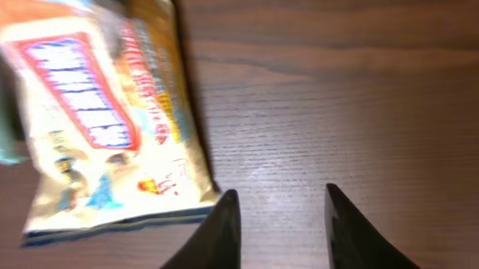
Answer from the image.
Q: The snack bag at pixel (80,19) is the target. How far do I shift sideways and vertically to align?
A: Left 0.099 meters / up 0.049 meters
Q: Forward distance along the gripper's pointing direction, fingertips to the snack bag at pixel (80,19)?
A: 0.080 meters
